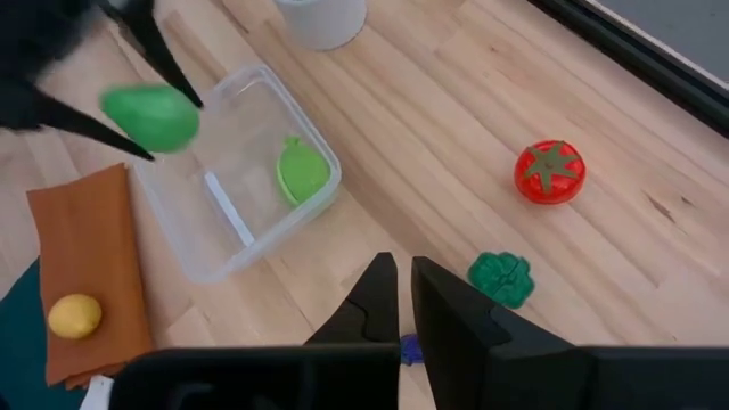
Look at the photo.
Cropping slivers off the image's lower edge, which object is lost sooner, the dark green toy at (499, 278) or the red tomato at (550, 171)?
the dark green toy

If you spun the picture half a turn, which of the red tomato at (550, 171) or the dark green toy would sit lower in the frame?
the red tomato

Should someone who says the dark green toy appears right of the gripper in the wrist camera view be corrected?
no

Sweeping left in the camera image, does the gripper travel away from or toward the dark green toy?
away from

